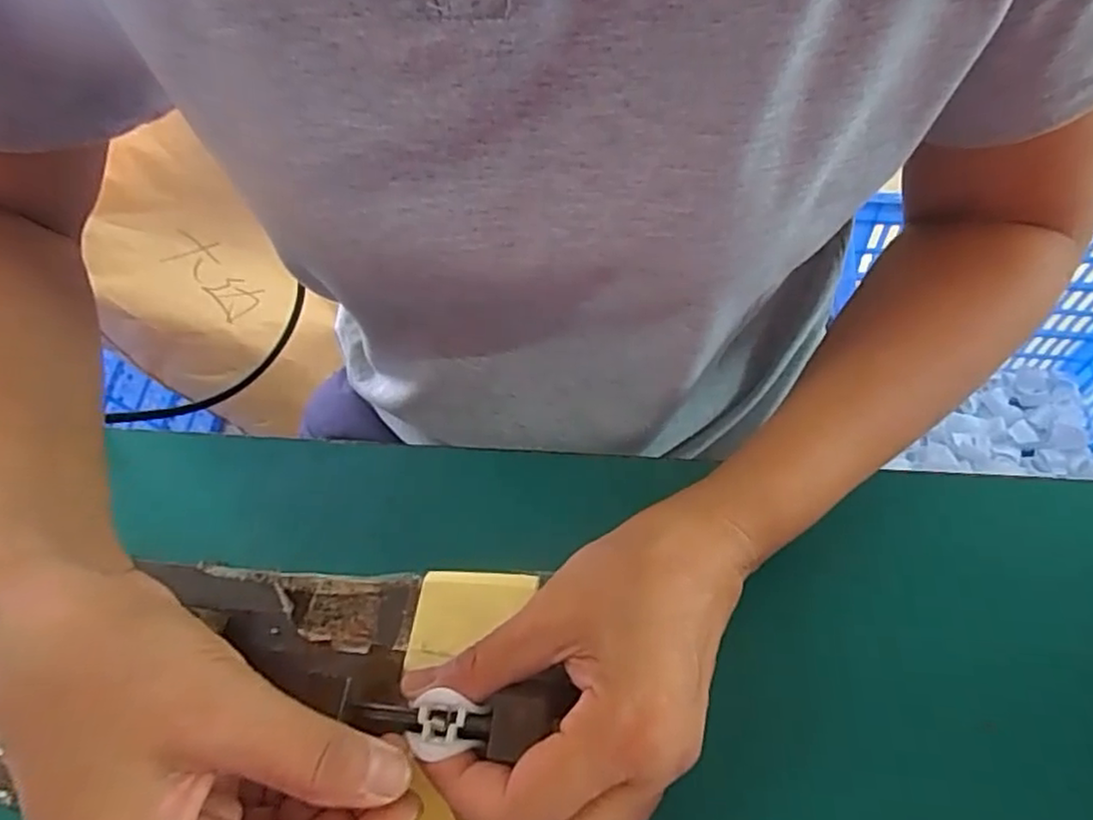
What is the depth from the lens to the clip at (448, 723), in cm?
22.9
